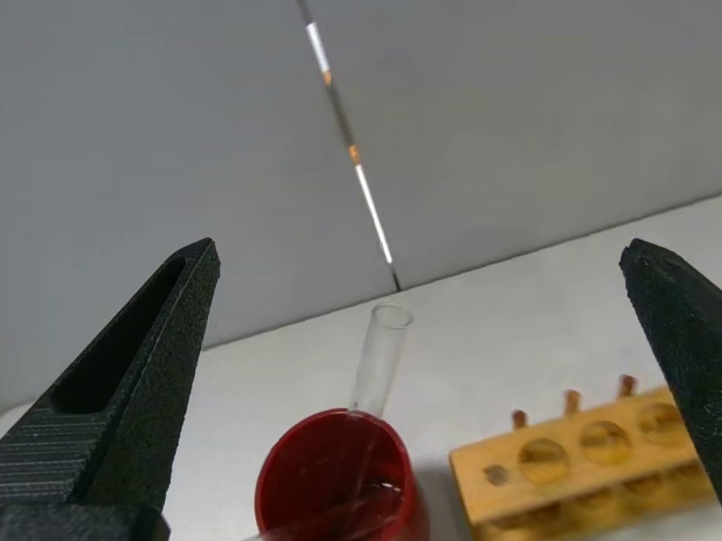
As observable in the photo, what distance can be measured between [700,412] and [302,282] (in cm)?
36.2

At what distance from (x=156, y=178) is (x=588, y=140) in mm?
305

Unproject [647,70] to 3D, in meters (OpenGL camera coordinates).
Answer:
(0.192, 0.134, -0.341)

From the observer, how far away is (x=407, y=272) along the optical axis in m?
0.444

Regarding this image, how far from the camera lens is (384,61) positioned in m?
0.315

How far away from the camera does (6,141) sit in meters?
0.318

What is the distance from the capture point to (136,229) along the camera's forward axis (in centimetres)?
37.5

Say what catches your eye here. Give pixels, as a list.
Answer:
- emptied clear test tube (377,360)

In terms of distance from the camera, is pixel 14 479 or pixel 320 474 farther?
pixel 320 474

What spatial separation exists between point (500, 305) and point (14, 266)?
36.7cm

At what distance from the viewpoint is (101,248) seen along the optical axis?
0.384 m

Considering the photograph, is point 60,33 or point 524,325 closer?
point 60,33

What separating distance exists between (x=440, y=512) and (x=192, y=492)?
185 millimetres

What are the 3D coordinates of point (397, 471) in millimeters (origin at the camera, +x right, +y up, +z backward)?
(22, -121, -312)

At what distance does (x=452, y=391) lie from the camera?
0.381 metres

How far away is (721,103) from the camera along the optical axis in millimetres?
368

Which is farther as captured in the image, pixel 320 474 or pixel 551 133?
pixel 551 133

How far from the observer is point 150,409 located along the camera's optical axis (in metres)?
0.088
